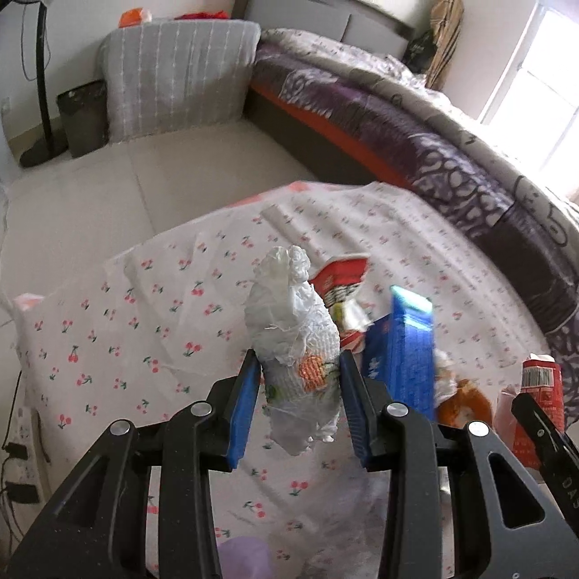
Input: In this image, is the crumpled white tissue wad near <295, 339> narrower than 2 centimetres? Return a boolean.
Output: False
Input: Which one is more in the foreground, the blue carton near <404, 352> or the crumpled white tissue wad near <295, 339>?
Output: Of the blue carton near <404, 352> and the crumpled white tissue wad near <295, 339>, the one in front from the camera's view is the crumpled white tissue wad.
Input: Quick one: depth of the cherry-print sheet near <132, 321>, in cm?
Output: From where the picture was taken, the cherry-print sheet near <132, 321> is about 23.4 centimetres away.
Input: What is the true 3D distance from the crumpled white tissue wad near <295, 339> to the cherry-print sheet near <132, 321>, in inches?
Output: The cherry-print sheet near <132, 321> lies at a distance from the crumpled white tissue wad near <295, 339> of about 8.1 inches.
